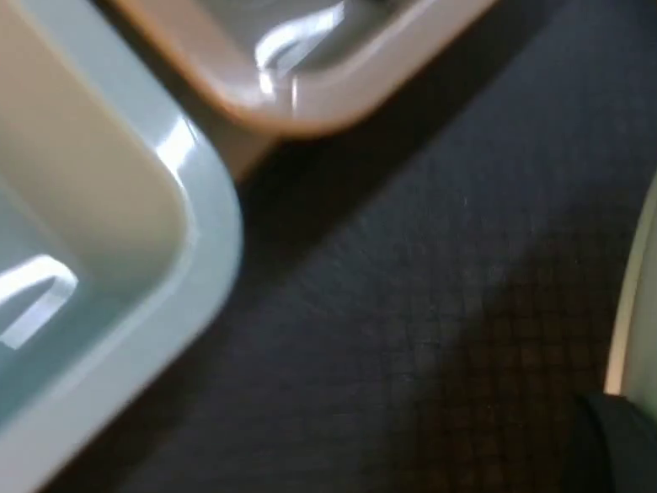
sensor-to-spot at pixel <243, 3> distance ... 290 mm
sensor-to-tray seen at <194, 239> distance ... 183 mm
sensor-to-spot at pixel <606, 243> distance ... 306 mm
sensor-to-spot at pixel <133, 119> distance ... 183 mm
